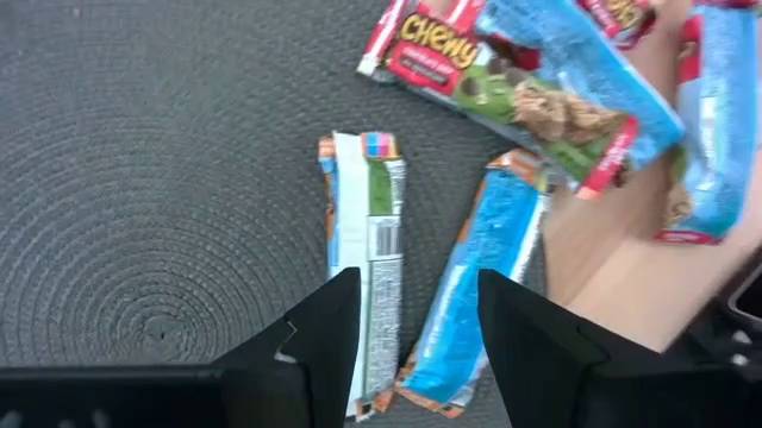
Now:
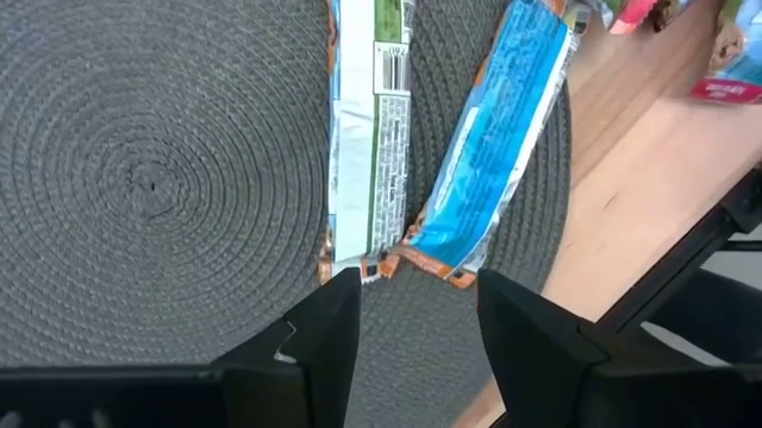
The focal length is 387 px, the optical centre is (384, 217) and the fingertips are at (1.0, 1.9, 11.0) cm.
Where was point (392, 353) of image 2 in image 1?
out of view
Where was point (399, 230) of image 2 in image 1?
[392, 374]
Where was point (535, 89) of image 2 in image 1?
[512, 248]
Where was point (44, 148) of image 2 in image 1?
[64, 303]
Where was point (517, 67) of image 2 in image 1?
[496, 230]
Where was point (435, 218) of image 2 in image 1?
[424, 364]
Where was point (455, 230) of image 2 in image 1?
[443, 374]
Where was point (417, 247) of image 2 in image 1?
[409, 388]
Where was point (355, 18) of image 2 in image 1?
[351, 196]
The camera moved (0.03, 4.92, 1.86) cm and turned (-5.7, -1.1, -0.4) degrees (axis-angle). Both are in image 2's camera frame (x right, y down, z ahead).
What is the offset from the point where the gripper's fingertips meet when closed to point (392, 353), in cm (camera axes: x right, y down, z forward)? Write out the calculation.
Match in image 1: out of view, so can't triangulate
Depth ≈ 19.3 cm
Right of the camera = (x - centre x) · depth / focal length = (392 - 384) · 19.3 / 387 = 0.4 cm
Down from the camera = (y - centre y) · depth / focal length = (353 - 217) · 19.3 / 387 = 6.8 cm
Offset = (right, down, depth) - fingertips = (0.4, 6.8, 19.3) - (1.0, 1.9, 11.0) = (-0.6, 4.9, 8.3) cm
Would the fingertips close on that exact spot? no
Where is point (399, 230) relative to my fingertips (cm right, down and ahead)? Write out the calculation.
Match in image 1: (392, 374)
Lens distortion: small
Without the rotation = (392, 374) rotated by (5.7, 1.1, 0.4) degrees = (398, 331)
Disparity in y = 331 - 230 = 101 px
Pixels from centre = 331 - 217 = 114 px
Depth = (focal length · move down - pixels from centre · move ahead) / disparity = (387 · 4.92 - 114 · 1.86) / 101 = (1904.04 - 212.04) / 101 = 1692 / 101 = 16.8 cm
Right of the camera = (x - centre x) · depth / focal length = (399 - 384) · 16.8 / 387 = 0.7 cm
Down from the camera = (y - centre y) · depth / focal length = (230 - 217) · 16.8 / 387 = 0.6 cm
Offset = (right, down, depth) - fingertips = (0.7, 0.6, 16.8) - (1.0, 1.9, 11.0) = (-0.3, -1.3, 5.8) cm
Would the fingertips close on that exact spot? no
